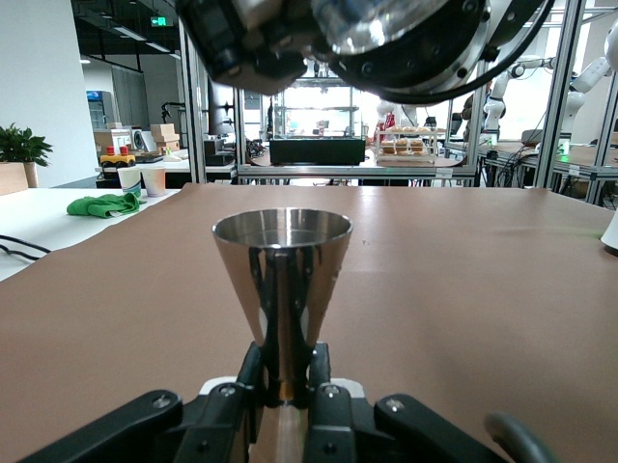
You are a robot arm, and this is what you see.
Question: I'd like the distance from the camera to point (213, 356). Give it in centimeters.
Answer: Roughly 35.7 centimeters.

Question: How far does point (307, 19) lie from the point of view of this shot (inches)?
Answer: Roughly 8.2 inches.

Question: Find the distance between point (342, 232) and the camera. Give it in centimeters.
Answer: Roughly 13.1 centimeters.

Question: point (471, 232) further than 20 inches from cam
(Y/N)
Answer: Y.

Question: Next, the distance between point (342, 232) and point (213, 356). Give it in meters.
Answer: Roughly 0.274 meters.

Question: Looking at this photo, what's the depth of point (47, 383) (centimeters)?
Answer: Roughly 31.7 centimeters.

